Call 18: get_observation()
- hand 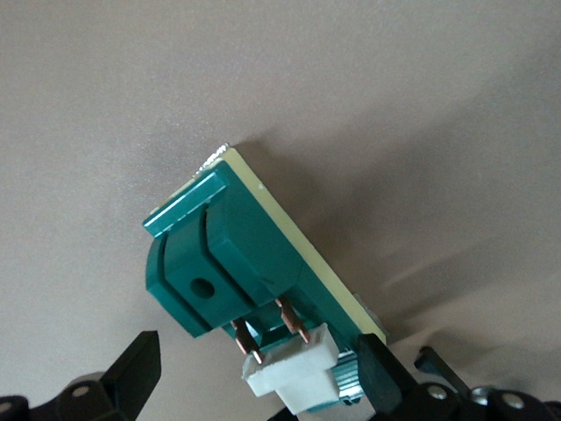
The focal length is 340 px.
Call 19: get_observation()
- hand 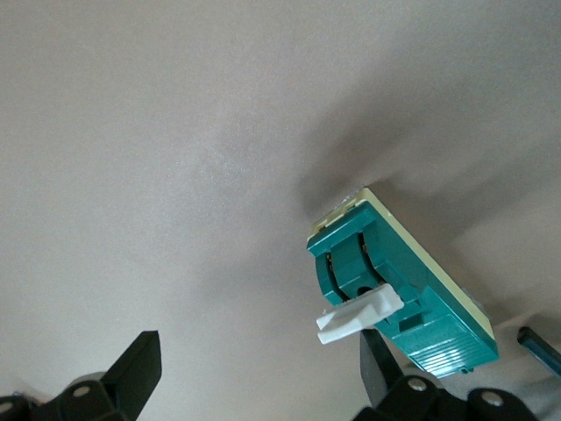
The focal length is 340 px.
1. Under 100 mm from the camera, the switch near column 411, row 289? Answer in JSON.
{"estimate": false}
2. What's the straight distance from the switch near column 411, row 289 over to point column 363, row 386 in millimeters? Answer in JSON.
{"estimate_mm": 149}
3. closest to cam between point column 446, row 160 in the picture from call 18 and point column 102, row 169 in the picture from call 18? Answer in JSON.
{"estimate": "point column 446, row 160 in the picture from call 18"}
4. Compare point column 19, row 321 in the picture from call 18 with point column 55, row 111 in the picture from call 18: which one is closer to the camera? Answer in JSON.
{"estimate": "point column 55, row 111 in the picture from call 18"}
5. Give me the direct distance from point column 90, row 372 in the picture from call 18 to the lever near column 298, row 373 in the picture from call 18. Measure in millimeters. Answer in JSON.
{"estimate_mm": 165}
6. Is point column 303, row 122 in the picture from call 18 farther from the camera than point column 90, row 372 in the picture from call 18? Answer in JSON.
{"estimate": false}
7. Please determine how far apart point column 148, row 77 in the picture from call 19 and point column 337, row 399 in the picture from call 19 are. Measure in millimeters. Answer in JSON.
{"estimate_mm": 280}
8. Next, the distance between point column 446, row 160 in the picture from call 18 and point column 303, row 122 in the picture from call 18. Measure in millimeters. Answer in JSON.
{"estimate_mm": 56}
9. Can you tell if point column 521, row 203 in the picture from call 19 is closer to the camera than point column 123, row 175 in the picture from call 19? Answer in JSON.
{"estimate": true}
